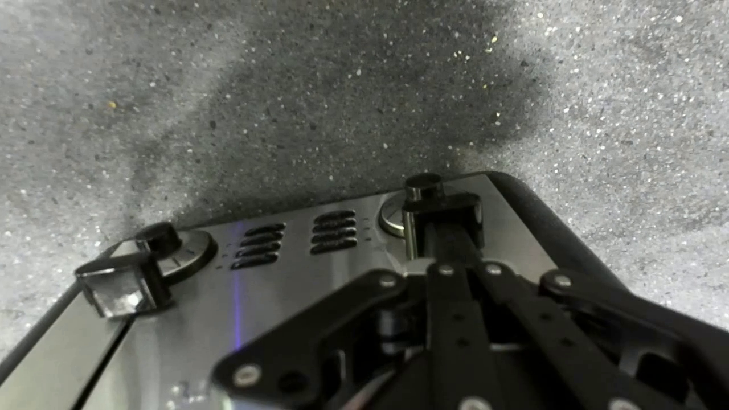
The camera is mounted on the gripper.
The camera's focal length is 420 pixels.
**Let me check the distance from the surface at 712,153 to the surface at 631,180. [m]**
0.05

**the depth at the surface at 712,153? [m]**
0.27

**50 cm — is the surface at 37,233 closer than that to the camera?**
yes

